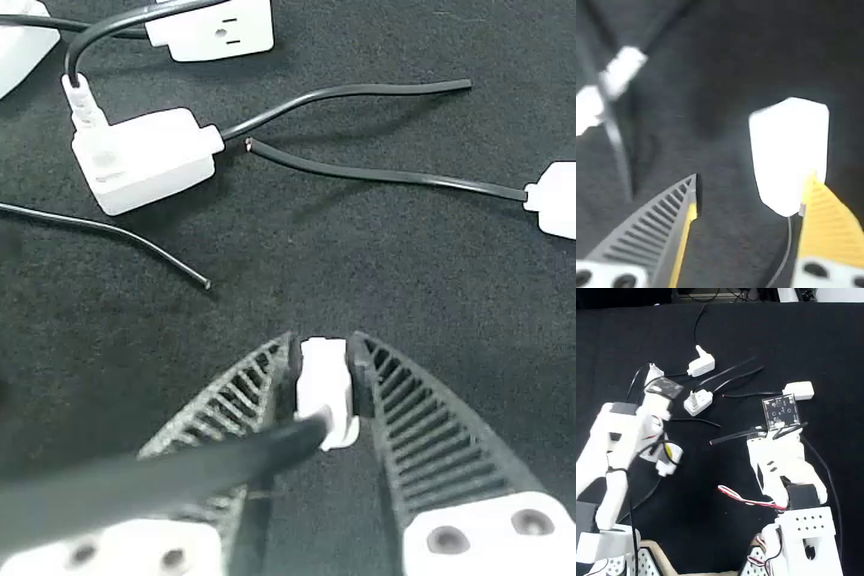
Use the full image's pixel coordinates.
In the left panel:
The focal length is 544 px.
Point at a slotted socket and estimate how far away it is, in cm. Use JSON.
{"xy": [212, 30], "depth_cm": 25.1}
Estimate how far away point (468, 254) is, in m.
0.231
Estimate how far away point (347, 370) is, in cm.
12.4
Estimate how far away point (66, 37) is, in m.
0.263
